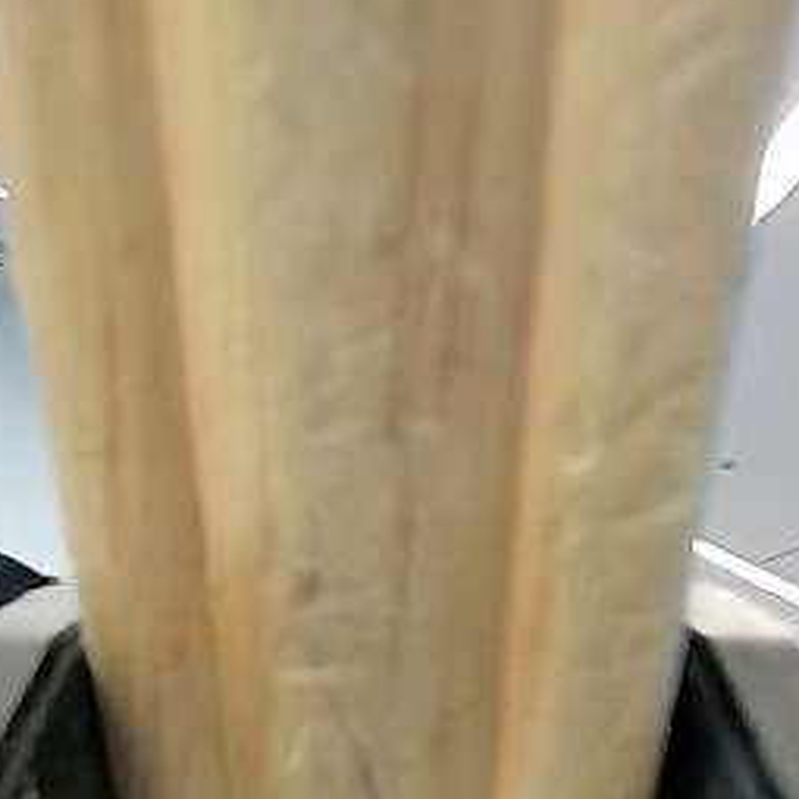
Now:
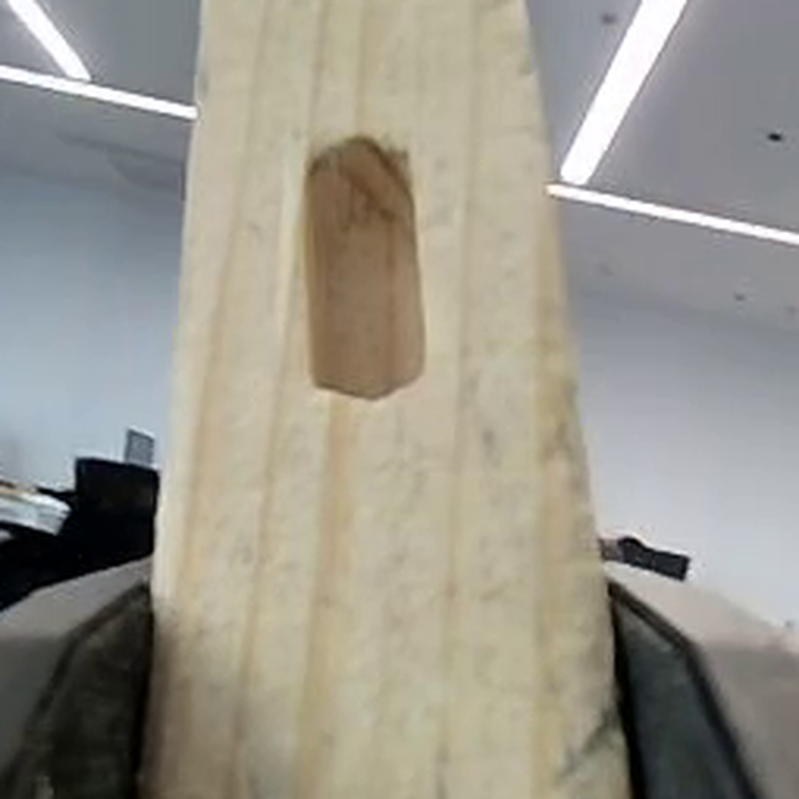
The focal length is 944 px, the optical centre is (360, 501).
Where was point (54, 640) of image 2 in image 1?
on the gripper
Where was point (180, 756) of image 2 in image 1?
moved
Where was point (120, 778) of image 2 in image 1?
on the gripper
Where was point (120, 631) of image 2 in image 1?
on the gripper
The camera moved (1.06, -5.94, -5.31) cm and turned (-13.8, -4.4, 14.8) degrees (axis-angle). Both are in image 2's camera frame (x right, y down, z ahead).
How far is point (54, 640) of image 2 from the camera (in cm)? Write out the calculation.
Match in image 1: it moves with the camera, so can't triangulate
Depth by eye ~ 6.9 cm
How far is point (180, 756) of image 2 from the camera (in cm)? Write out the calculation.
Match in image 1: it moved, so can't triangulate
Depth by eye ~ 7.6 cm
